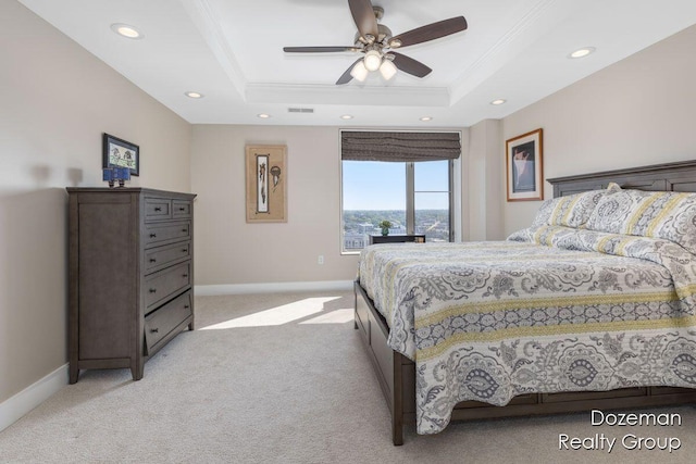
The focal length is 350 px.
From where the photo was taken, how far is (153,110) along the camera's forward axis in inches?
143

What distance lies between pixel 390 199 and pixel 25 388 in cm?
433

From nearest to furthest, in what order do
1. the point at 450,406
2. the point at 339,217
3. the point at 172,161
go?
the point at 450,406 → the point at 172,161 → the point at 339,217

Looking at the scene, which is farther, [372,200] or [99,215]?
[372,200]

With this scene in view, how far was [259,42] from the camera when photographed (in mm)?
2926

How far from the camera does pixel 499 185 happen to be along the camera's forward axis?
464cm

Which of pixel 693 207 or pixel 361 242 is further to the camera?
pixel 361 242

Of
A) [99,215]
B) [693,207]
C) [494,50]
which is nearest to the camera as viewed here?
[693,207]

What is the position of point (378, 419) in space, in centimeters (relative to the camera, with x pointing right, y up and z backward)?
(16, -99, -182)

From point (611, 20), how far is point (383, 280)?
7.33 ft

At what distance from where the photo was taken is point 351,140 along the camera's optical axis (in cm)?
492

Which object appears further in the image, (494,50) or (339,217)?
(339,217)

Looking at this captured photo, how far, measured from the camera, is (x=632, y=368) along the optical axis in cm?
168

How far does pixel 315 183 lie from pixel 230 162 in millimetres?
1200

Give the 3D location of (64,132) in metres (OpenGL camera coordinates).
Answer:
(-1.87, 0.66, -2.29)

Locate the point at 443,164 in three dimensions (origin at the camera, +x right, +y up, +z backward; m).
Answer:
(1.46, 1.03, -5.31)

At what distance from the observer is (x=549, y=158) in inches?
147

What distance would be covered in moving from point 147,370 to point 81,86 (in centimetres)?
206

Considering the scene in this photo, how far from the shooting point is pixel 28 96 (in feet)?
6.51

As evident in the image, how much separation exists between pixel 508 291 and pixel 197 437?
5.42 ft

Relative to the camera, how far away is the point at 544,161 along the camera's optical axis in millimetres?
3838

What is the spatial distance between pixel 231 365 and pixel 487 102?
12.1ft

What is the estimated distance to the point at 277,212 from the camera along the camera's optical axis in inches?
190
